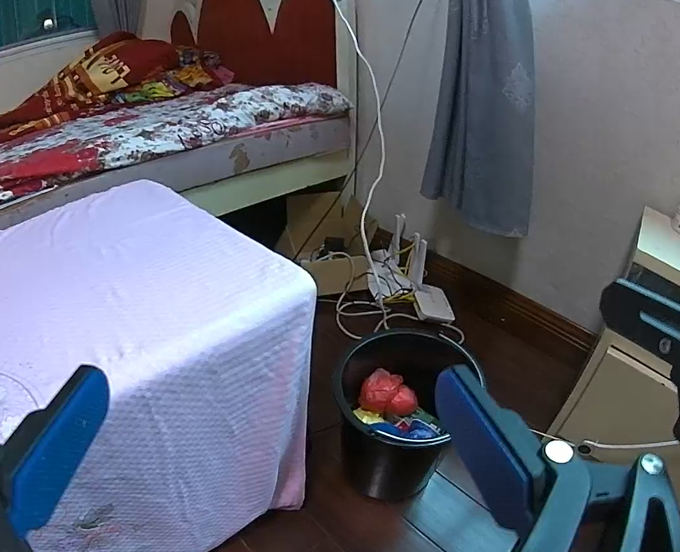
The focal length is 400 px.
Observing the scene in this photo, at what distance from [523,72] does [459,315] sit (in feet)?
2.25

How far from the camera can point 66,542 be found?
299mm

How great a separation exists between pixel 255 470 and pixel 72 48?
2.29 meters

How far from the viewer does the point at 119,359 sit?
0.32 metres

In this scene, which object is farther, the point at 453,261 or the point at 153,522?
the point at 453,261

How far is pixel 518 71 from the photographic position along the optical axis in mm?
685

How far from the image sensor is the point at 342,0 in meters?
1.03

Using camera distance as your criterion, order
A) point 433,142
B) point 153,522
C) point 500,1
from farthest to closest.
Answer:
1. point 433,142
2. point 500,1
3. point 153,522

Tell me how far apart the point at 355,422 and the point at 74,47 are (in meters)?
2.32

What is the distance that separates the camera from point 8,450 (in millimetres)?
57

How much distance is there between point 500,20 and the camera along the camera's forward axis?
655mm

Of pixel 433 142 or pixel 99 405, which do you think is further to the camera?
pixel 433 142

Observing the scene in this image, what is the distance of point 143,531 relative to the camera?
15.05 inches

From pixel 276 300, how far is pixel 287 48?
121.4 cm

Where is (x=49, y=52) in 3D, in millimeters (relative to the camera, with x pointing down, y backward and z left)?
(-1235, -1439, 1528)

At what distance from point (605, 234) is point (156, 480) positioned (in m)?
1.04

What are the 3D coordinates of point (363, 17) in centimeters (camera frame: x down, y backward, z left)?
(-81.4, -105.8, -11.0)

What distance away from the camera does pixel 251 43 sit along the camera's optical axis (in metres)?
1.39

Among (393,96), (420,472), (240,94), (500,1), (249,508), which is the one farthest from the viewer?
(393,96)

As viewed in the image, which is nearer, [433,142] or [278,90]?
[433,142]

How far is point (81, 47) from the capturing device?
1566 mm

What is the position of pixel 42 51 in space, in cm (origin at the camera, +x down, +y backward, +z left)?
(-123.2, -140.4, 156.0)

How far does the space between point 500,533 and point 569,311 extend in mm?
635
